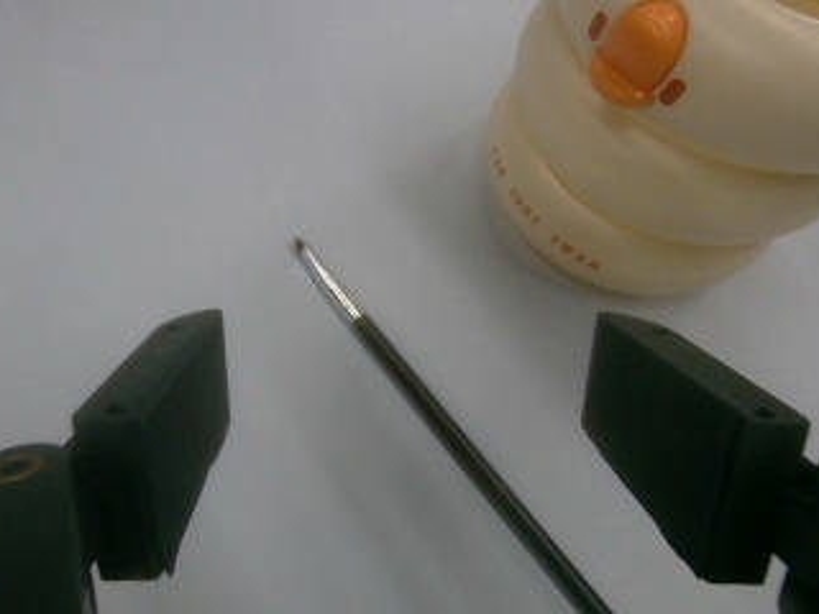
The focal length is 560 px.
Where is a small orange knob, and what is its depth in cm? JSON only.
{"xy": [636, 57], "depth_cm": 11.9}
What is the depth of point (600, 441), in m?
0.096
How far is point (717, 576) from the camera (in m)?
0.072
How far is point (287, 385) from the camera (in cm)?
17.2
